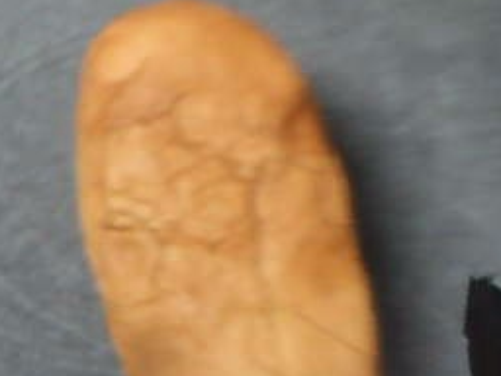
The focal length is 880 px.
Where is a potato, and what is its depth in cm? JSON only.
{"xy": [227, 243], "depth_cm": 15.5}
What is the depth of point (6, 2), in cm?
21.5
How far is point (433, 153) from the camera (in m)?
0.205
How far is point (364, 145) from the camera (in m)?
0.205
